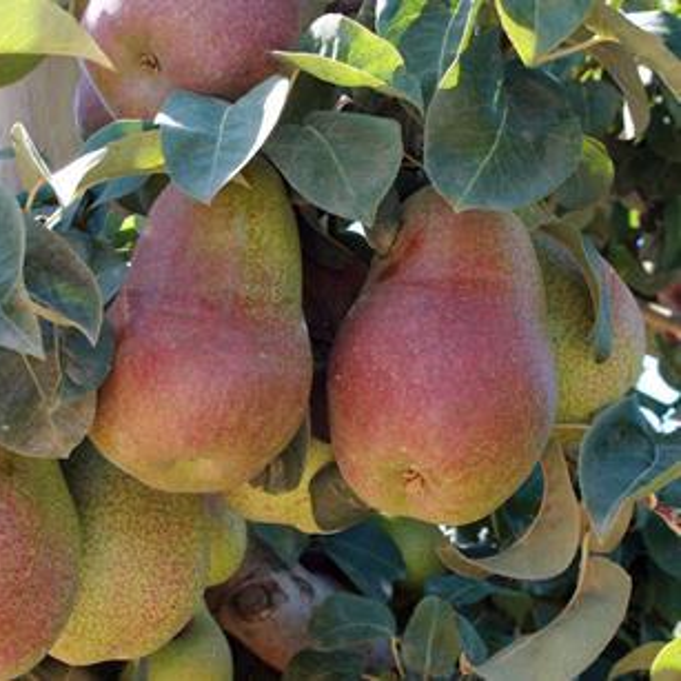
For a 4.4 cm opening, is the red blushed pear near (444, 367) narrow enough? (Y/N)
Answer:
N.
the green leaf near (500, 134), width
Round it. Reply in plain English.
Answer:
The green leaf near (500, 134) is approximately 5 cm in width.
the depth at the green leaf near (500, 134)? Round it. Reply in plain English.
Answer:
From the viewpoint of this photo, the green leaf near (500, 134) is 79 cm away.
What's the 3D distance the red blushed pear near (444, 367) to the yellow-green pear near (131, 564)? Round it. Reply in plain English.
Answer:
The actual distance between the red blushed pear near (444, 367) and the yellow-green pear near (131, 564) is close to 13 cm.
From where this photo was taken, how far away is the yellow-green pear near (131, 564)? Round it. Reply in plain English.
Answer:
The distance from the camera to the yellow-green pear near (131, 564) is 85 cm.
